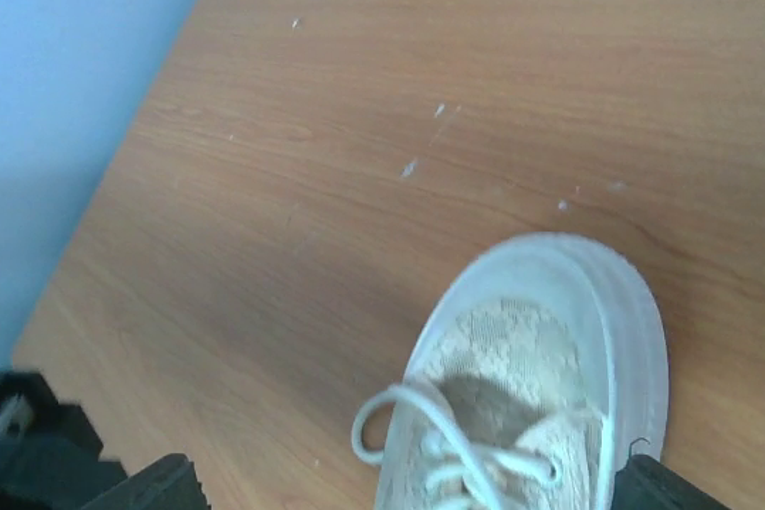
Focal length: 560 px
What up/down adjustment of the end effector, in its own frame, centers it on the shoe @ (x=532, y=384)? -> 4.5 centimetres down
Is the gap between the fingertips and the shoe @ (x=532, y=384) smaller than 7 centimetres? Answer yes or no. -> No
